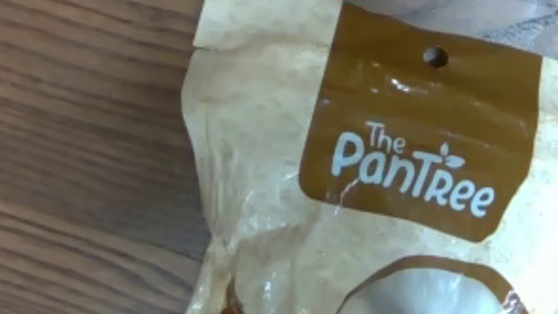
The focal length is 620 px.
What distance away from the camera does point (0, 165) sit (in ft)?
0.784

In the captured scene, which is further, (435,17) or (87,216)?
(87,216)

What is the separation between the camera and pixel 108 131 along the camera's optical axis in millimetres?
230

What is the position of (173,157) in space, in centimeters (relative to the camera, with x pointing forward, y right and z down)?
(22.9, -3.9, 0.0)

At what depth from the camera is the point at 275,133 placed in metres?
0.184

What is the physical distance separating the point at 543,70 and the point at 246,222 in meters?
0.108

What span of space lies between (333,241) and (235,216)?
3.1cm

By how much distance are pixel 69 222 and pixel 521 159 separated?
0.165 m

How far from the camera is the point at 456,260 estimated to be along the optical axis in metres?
0.197

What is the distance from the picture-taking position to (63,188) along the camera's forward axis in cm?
23.7

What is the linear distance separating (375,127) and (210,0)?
0.219 ft

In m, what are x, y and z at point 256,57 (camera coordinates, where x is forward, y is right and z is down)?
(0.190, -0.007, -0.031)

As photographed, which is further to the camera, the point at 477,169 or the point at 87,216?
the point at 87,216

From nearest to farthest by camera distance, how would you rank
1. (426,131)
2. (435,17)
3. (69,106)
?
(426,131) → (435,17) → (69,106)

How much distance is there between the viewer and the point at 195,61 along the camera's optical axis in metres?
0.196

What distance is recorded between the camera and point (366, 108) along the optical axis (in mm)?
184

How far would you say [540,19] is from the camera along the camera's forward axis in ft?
0.660

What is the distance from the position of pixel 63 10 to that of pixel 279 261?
0.122 meters

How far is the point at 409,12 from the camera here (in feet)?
0.676

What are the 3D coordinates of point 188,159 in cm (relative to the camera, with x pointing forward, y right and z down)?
(22.8, -3.4, 0.1)

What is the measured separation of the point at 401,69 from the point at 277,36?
40mm

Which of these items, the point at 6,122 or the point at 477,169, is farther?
the point at 6,122

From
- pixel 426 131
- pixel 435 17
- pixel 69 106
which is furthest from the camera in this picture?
pixel 69 106
